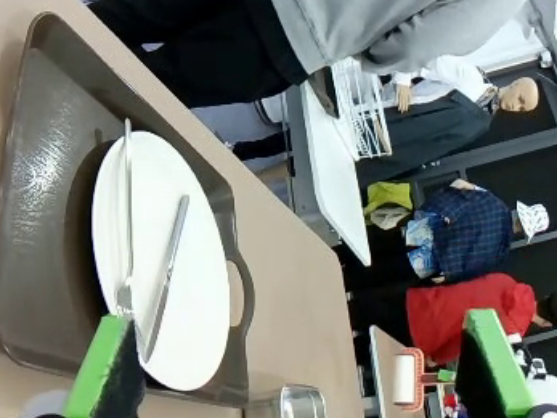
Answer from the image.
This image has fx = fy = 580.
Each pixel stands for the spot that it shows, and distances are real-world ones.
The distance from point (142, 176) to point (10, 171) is 17.8 cm.
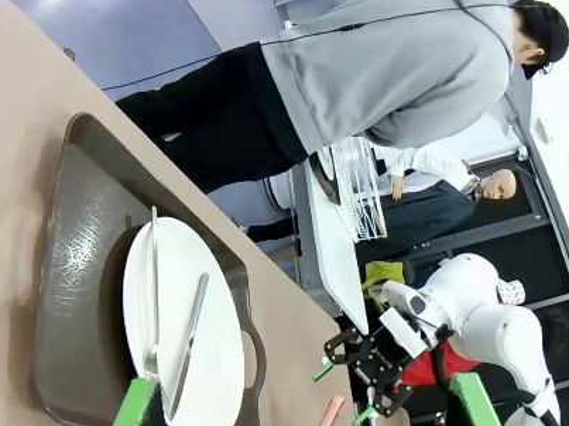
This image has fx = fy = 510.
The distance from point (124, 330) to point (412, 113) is 92.4 cm.
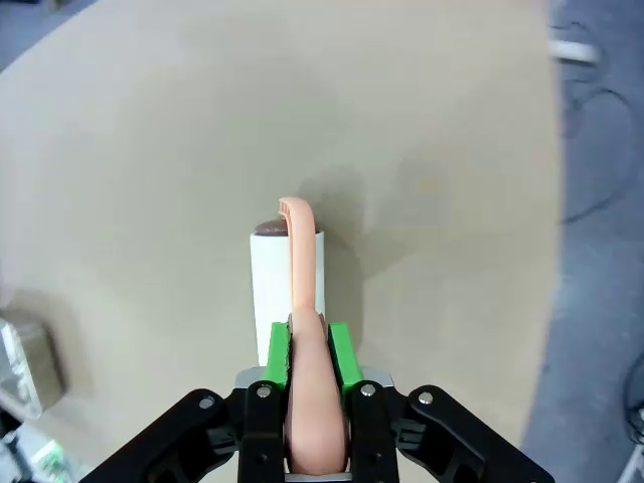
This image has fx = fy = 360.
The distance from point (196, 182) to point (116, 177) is 9.3 cm.
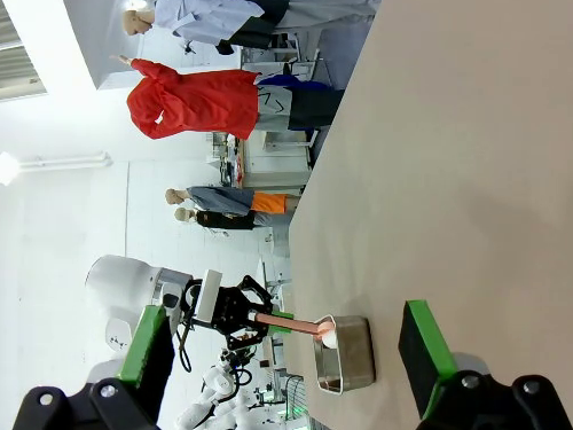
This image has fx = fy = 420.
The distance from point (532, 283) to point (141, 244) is 567.8 cm.
